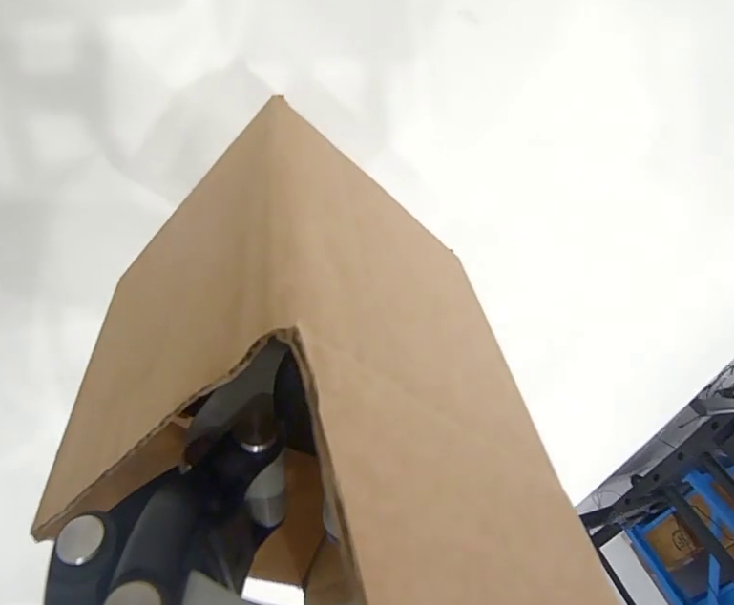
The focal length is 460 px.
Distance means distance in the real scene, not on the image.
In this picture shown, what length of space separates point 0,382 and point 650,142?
33.5cm

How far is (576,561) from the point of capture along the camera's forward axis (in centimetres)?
7.8

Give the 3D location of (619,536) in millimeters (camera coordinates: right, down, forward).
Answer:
(1629, 1532, 3059)

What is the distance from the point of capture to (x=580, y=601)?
2.84 inches

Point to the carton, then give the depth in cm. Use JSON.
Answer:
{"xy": [319, 277], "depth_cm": 7.3}

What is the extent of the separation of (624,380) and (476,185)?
0.247m

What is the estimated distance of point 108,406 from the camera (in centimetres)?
8.4

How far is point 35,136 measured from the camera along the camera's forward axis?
0.145m

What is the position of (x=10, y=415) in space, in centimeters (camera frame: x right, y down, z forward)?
(-19.2, 6.1, 22.2)

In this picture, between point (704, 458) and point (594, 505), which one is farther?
point (594, 505)

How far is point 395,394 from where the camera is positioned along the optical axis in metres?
0.070

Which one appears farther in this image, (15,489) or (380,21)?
(15,489)

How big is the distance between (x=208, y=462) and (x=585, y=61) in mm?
200

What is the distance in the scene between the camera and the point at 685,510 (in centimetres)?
235.0

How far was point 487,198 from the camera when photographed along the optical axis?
21.7cm

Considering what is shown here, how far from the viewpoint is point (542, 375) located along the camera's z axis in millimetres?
333

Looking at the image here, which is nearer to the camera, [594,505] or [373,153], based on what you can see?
[373,153]

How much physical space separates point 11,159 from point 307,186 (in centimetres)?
12.9
